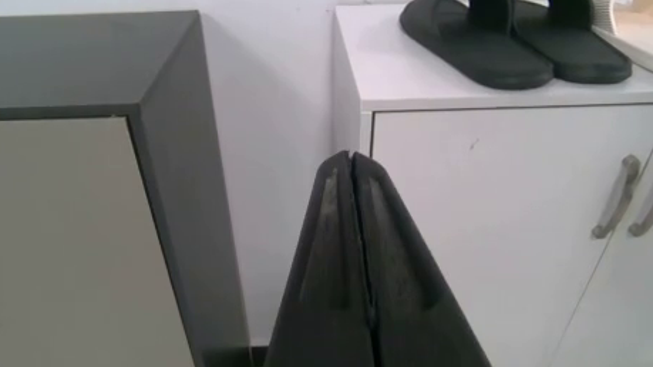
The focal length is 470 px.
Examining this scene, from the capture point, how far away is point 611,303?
1.972ft

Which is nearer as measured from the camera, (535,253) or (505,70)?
(505,70)

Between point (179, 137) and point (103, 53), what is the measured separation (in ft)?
0.393

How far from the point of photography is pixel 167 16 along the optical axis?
618mm

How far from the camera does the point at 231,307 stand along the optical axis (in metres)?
0.837

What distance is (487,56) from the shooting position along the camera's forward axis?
0.444 metres

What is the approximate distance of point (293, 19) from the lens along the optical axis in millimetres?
670

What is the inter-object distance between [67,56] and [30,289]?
10.45 inches

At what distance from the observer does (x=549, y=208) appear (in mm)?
492

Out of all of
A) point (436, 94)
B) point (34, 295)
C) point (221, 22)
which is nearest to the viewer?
point (436, 94)

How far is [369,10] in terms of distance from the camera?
0.640 meters

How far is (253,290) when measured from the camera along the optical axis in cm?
101.7

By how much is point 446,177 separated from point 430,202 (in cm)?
3.3

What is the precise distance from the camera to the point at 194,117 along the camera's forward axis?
0.595 meters

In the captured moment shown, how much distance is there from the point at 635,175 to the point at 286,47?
1.555ft

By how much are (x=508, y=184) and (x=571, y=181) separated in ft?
0.211

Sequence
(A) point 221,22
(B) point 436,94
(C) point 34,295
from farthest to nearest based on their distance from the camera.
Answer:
(A) point 221,22 > (C) point 34,295 > (B) point 436,94

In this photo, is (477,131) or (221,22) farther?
(221,22)

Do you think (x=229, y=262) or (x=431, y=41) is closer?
(x=431, y=41)

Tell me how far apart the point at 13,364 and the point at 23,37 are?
0.429 meters

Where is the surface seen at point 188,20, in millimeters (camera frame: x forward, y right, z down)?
(603, -182, -214)

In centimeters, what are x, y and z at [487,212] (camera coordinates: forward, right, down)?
(48.7, 16.6, 3.0)

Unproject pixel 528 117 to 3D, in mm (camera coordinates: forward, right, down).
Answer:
(423, 181, -60)
